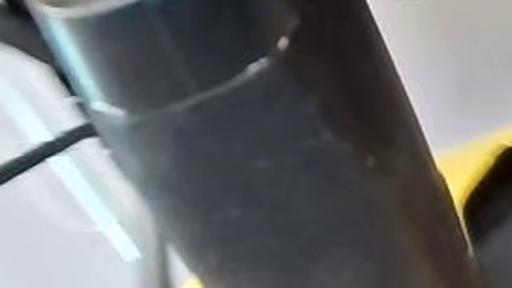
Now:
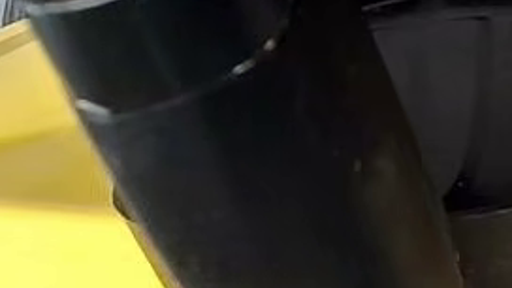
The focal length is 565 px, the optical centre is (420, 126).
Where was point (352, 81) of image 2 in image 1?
on the gripper
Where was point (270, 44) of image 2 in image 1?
on the gripper
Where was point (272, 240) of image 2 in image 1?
on the gripper
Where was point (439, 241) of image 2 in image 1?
on the gripper
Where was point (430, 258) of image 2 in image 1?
on the gripper
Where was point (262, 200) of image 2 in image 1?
on the gripper
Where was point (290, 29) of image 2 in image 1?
on the gripper
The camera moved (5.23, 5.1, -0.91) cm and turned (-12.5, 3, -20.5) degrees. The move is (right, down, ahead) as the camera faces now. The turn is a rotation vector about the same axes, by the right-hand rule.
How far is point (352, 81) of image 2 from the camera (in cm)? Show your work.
Match in image 1: it moves with the camera, so can't triangulate
Depth by eye ≈ 6.2 cm
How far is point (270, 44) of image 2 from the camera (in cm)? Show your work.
Match in image 1: it moves with the camera, so can't triangulate
Depth by eye ≈ 5.4 cm
